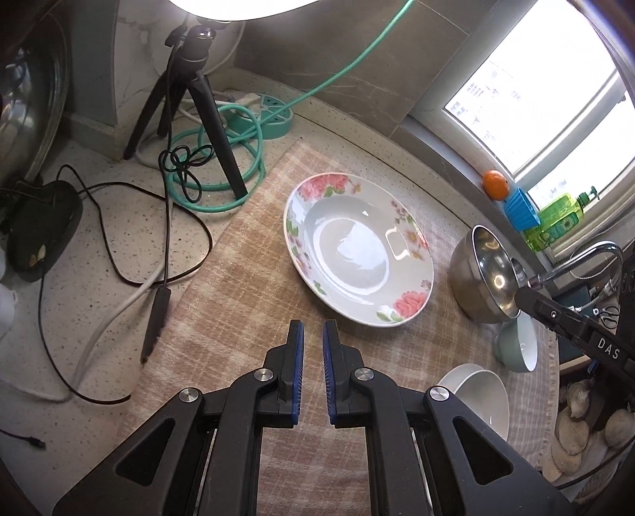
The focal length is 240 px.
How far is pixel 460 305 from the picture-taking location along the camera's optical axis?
28.9 cm

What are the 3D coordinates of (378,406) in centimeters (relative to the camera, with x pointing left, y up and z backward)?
(-1.9, -4.2, -6.2)

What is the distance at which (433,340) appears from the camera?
258 millimetres

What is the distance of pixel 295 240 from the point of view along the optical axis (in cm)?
21.2

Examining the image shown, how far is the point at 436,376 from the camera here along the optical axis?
0.240 m

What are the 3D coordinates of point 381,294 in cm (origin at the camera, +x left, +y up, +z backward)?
(-7.1, -3.2, -24.4)

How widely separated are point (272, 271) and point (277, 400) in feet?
0.513

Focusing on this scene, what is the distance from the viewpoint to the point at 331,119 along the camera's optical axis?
0.413m

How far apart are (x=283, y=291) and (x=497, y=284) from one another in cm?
32.8

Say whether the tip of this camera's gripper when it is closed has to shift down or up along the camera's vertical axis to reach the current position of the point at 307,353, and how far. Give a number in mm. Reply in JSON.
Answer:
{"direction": "down", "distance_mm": 43}

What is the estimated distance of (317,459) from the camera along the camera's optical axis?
0.160 m

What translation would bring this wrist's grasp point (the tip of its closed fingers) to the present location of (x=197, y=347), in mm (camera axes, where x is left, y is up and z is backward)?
(89, -30, -36)

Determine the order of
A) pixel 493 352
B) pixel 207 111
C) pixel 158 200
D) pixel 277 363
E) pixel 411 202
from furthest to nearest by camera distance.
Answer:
pixel 411 202, pixel 493 352, pixel 158 200, pixel 207 111, pixel 277 363

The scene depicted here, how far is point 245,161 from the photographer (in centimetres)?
31.1

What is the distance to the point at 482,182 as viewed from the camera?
1.476 ft

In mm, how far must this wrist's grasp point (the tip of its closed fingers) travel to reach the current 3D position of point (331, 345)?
34

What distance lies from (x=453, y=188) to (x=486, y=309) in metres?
0.308

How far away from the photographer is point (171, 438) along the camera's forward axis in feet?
0.149

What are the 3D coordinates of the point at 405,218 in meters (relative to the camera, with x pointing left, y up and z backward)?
(-0.115, 0.057, -0.287)

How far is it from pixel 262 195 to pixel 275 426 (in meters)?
0.220

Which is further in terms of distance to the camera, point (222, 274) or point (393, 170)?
point (393, 170)

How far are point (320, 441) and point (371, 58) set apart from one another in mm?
528

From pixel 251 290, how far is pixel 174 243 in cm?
10.3

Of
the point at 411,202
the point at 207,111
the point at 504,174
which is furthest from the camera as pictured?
the point at 504,174

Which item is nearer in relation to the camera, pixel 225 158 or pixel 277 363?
pixel 277 363

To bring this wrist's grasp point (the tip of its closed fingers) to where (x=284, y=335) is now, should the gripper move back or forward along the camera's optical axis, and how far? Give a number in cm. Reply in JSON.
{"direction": "forward", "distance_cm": 7.1}

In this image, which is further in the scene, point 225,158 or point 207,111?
point 225,158
